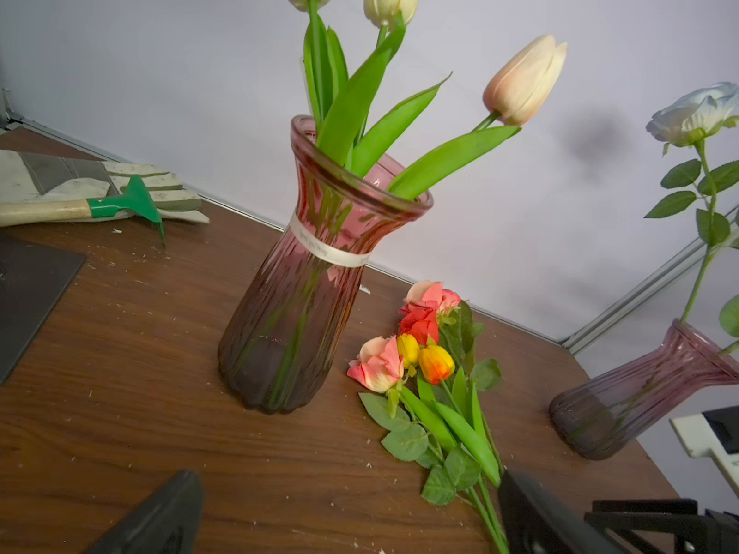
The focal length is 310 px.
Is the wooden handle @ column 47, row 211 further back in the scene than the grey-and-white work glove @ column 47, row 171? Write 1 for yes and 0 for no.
0
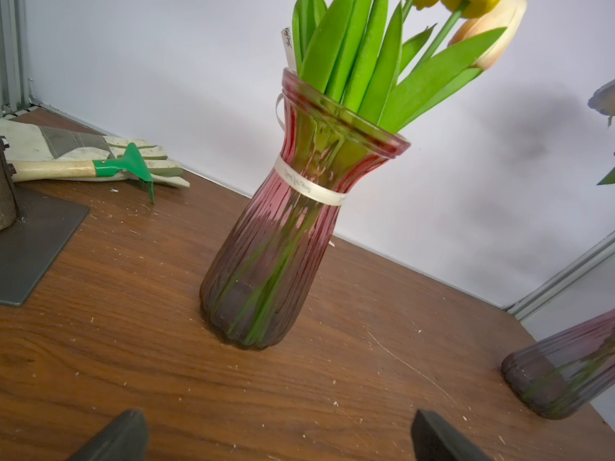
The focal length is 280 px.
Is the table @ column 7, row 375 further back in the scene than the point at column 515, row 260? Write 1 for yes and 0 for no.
0
